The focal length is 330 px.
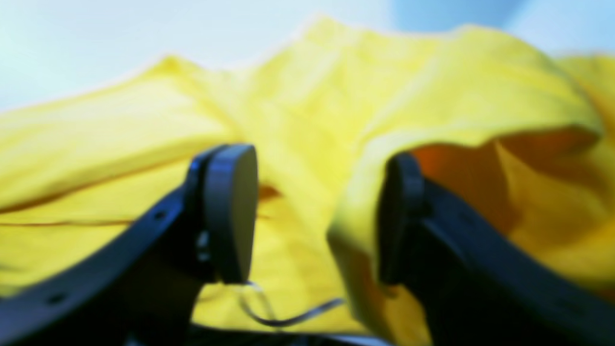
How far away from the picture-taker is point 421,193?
0.261 ft

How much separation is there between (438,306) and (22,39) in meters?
0.418

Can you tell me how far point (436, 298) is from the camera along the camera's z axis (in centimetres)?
7.4

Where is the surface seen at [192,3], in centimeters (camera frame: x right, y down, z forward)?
(-9.2, -13.6, 27.2)

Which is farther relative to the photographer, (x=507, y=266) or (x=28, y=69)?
(x=28, y=69)

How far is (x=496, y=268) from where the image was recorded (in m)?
0.059

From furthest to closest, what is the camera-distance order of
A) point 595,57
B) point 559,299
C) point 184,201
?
point 595,57
point 184,201
point 559,299

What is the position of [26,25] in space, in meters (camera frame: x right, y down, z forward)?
(-0.269, -0.141, 0.321)

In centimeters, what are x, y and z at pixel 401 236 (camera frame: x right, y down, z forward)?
(2.3, 1.6, 8.0)

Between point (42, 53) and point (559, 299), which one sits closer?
point (559, 299)

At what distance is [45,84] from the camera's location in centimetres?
29.6

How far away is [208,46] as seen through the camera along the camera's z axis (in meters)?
0.258

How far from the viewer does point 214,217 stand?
0.279ft

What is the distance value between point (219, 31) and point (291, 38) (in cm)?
6.0

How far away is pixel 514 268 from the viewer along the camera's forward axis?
2.34 inches

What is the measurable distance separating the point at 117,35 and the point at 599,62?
34.1cm

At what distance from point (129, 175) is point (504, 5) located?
0.259m

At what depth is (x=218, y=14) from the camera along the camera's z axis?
0.263 meters

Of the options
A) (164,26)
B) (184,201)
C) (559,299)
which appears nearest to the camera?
(559,299)

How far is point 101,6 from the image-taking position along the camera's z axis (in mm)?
300

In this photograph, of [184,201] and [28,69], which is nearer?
[184,201]

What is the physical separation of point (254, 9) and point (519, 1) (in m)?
0.177
